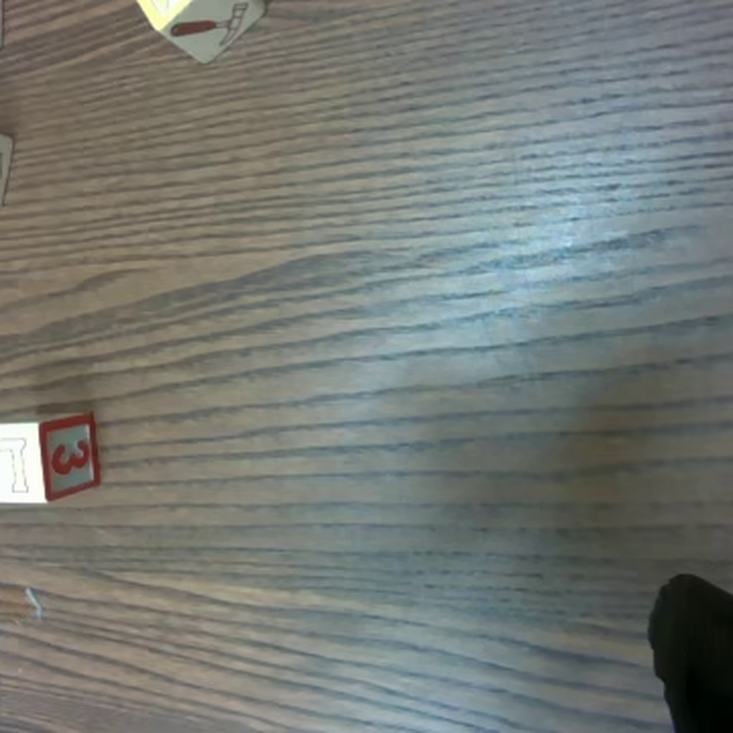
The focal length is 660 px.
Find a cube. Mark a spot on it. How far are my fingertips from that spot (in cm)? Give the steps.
Where the fingertips would meet: pixel (336, 606), depth ≈ 9.5 cm
Cube: pixel (39, 457), depth ≈ 23.4 cm
Forward = object depth - fingertip depth = 23.4 - 9.5 = 13.9 cm
Right of the fingertips ≈ -10.6 cm
Down from the fingertips ≈ -0.2 cm
Total distance = √(forward² + right² + down²) = √(13.9² + (-10.6)² + (-0.2)²) = 17.5 cm
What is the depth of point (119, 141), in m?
0.251
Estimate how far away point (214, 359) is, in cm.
24.4
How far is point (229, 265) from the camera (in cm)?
24.0
